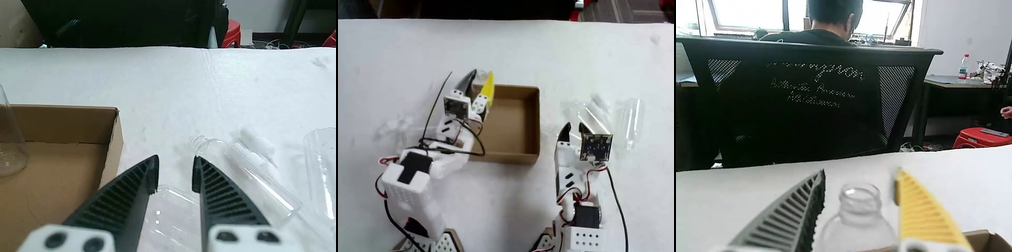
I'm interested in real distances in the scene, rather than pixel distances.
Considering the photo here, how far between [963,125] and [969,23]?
98.7cm

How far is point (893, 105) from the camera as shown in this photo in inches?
23.97

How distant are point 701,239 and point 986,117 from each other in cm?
227.0

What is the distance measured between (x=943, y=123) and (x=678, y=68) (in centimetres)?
225.7

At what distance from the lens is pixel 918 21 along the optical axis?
7.440ft

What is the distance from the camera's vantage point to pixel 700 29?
1893 mm

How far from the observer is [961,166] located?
16.11 inches

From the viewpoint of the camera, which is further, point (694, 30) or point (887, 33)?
point (887, 33)

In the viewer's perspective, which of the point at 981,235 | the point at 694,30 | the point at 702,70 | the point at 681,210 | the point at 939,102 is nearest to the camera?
the point at 981,235

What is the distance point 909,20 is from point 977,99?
99.8 centimetres

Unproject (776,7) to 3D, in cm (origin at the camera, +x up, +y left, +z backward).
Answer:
(102.4, 57.7, -204.2)

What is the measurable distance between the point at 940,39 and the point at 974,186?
2288 millimetres

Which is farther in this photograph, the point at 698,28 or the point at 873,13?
the point at 873,13

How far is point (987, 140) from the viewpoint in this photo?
142.8 cm

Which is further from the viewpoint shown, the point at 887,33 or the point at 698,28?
the point at 887,33

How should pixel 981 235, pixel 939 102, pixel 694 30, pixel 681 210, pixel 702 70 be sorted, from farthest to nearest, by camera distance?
pixel 939 102 → pixel 694 30 → pixel 702 70 → pixel 681 210 → pixel 981 235

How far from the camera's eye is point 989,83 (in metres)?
1.845

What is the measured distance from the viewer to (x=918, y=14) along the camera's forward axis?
2253 millimetres

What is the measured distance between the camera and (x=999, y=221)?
0.285m

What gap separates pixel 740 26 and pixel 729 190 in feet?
6.956

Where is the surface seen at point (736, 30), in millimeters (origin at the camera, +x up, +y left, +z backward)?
(840, 934, -2065)

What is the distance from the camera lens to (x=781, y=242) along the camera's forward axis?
0.260 ft

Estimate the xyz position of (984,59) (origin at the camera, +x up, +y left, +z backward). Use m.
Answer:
(0.688, -1.422, -2.406)
